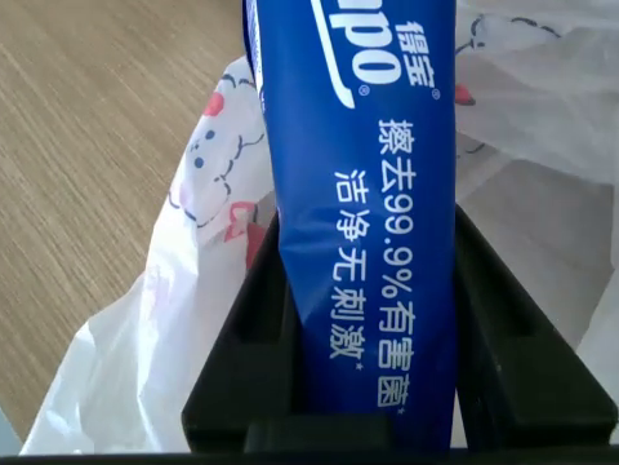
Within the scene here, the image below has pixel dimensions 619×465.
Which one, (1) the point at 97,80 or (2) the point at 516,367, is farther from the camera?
(1) the point at 97,80

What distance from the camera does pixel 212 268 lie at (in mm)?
198

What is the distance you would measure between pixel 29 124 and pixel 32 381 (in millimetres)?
173

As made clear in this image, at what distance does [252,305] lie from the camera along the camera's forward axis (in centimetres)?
9.7

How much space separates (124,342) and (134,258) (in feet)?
0.319

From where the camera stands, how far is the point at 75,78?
309 mm

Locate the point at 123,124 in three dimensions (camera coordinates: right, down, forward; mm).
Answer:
(-126, -74, 294)

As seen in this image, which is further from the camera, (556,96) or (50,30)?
(50,30)

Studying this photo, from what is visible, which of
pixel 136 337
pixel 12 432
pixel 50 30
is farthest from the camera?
pixel 50 30

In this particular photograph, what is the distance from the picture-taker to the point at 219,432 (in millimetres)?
74

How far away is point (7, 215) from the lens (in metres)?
0.285

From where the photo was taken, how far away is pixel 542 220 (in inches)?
9.41

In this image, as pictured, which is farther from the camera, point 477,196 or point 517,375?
point 477,196

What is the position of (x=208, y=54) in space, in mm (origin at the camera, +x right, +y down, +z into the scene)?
(-71, -126, 302)

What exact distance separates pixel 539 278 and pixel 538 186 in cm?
5.5

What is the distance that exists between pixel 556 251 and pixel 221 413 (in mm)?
223

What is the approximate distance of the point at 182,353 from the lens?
0.610 ft

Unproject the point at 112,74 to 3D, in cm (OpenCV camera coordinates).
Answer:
(-13.9, -11.3, 30.7)

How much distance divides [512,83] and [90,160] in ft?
0.865

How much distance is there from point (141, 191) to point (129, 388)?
0.473ft

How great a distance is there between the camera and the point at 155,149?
0.286m

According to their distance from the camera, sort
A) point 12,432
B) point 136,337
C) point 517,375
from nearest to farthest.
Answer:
point 517,375 < point 136,337 < point 12,432

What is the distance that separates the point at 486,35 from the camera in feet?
0.610
